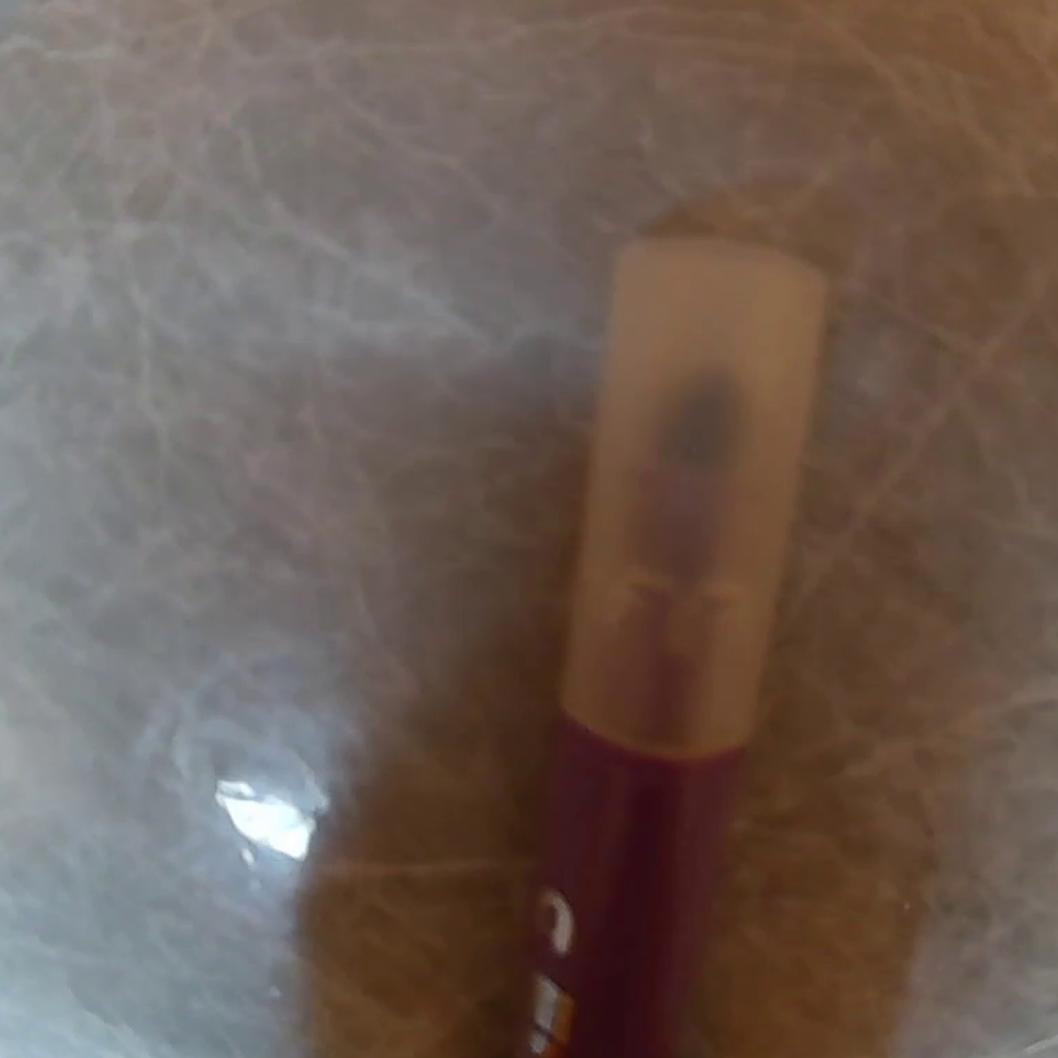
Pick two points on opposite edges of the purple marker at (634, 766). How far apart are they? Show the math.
Real size ≈ 1.5 cm
Opposite edges: (557, 755), (734, 781)
Size in the image = √((734 - 557)² + (781 - 755)²) = 179 px
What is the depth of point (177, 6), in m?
0.065
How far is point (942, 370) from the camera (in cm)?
7.3
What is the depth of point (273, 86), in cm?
6.7
